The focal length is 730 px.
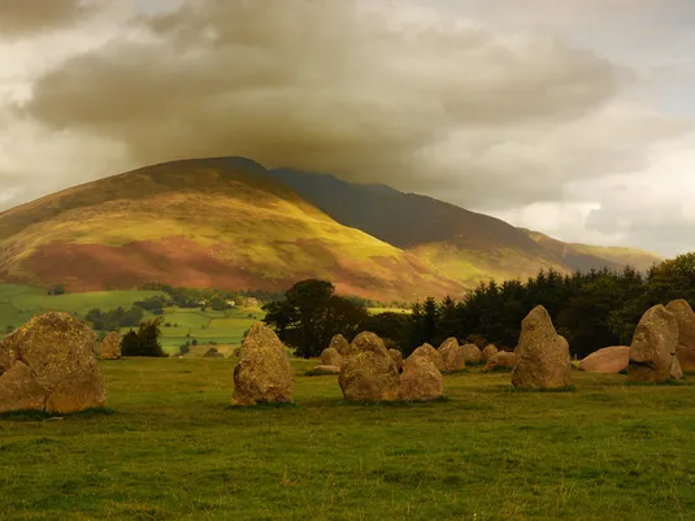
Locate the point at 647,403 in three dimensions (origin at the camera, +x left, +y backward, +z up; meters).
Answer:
(-11.73, -28.69, -5.59)

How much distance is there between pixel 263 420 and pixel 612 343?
6085cm

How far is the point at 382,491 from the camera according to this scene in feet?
48.2

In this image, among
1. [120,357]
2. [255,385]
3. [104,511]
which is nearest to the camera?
[104,511]

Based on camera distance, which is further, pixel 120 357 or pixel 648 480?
pixel 120 357

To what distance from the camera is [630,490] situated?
14773mm

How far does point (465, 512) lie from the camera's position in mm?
13131

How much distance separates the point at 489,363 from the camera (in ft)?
174

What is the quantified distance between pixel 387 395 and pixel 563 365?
980 centimetres

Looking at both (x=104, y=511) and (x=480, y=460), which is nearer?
(x=104, y=511)

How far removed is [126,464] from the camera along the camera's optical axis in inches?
672

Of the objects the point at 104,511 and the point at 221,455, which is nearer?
the point at 104,511

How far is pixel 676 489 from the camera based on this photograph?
14746mm

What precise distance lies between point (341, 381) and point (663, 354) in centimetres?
1734

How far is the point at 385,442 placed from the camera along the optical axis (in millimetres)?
19968

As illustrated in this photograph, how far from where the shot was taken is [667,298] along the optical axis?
64.8 metres

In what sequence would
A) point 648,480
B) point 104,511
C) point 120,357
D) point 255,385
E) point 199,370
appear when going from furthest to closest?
point 120,357, point 199,370, point 255,385, point 648,480, point 104,511

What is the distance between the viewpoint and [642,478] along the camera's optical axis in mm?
15664

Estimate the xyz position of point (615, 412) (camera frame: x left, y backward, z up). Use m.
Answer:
(-9.47, -25.96, -5.38)

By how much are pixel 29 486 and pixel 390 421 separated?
42.3 ft

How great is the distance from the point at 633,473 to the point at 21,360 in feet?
68.2

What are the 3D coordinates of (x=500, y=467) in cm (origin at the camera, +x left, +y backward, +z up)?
(-352, -1680, -474)

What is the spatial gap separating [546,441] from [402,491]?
21.7 ft
